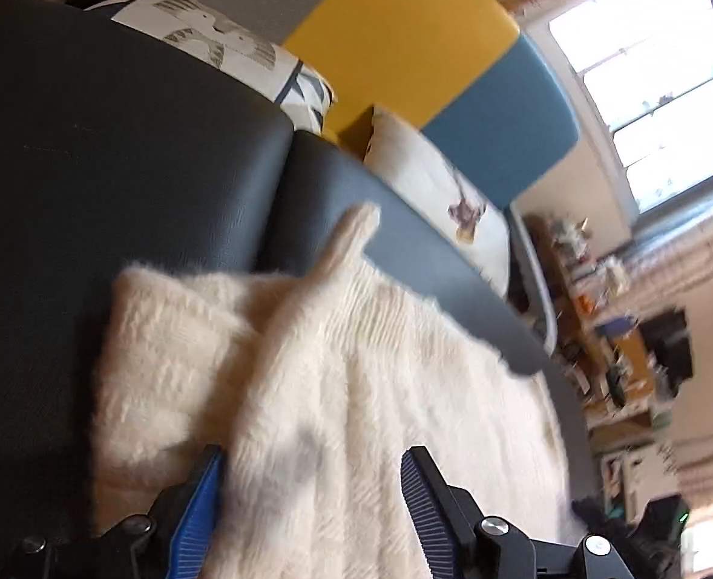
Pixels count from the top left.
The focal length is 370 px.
nearest to cam (the surface at column 98, row 445|the surface at column 486, row 530)	surface at column 486, row 530
the surface at column 620, row 358 depth from viewpoint (inches)	61.8
depth at the surface at column 416, row 258 (inches)	14.7
more distant: the surface at column 283, row 443 or the surface at column 354, row 238	surface at column 354, row 238
distance from the surface at column 620, row 358 to the surface at column 283, row 443 (inches)	80.5
